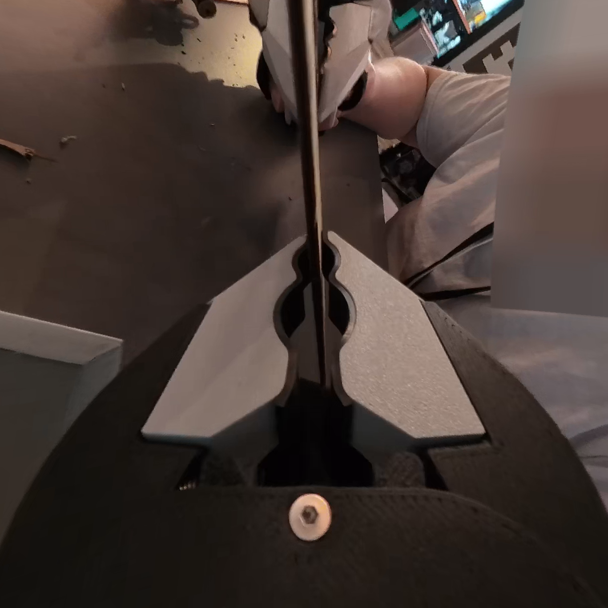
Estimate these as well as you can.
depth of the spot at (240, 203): 0.230 m.
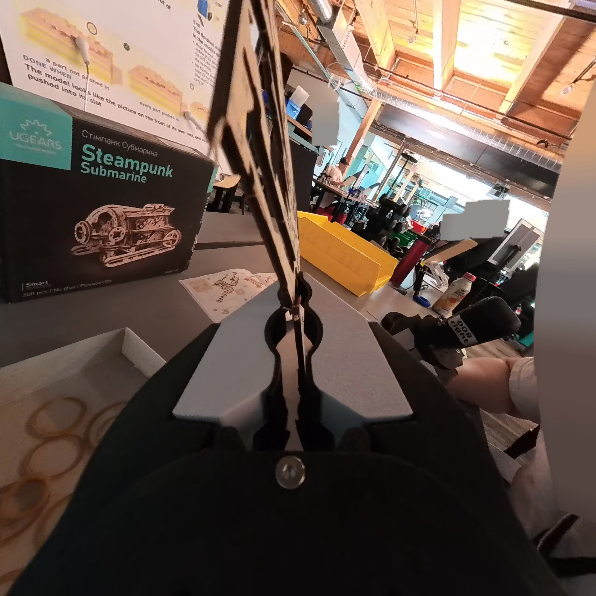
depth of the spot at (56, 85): 0.237 m.
